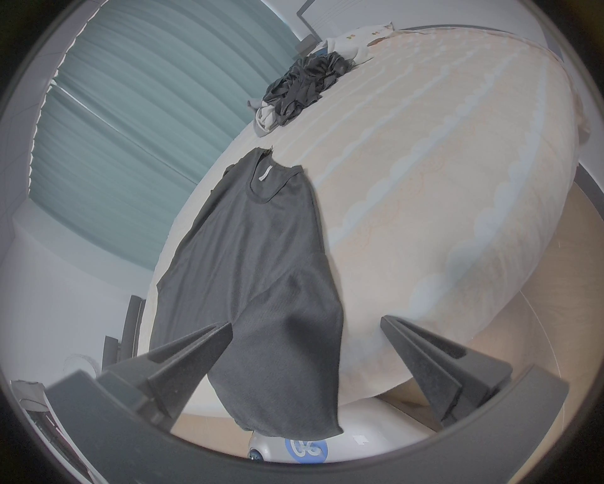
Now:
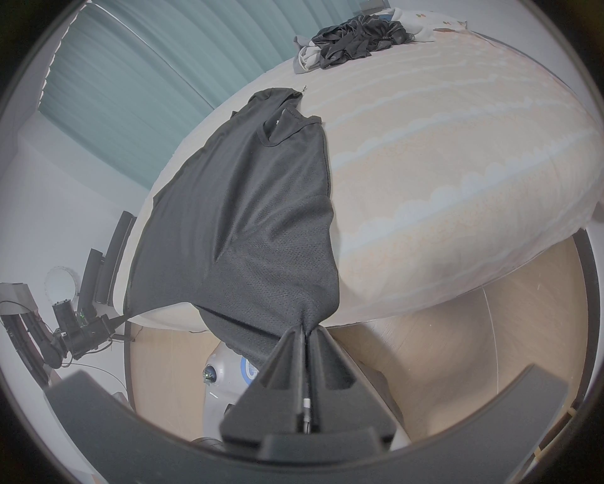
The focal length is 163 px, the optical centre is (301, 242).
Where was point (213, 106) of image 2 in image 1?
[196, 181]
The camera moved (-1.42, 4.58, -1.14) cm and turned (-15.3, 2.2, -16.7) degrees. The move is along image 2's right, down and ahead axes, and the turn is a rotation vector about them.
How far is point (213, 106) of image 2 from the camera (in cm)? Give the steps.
Match in image 1: (196, 181)
Lens distortion: too large to triangulate
Depth by eye ~ 117.8 cm
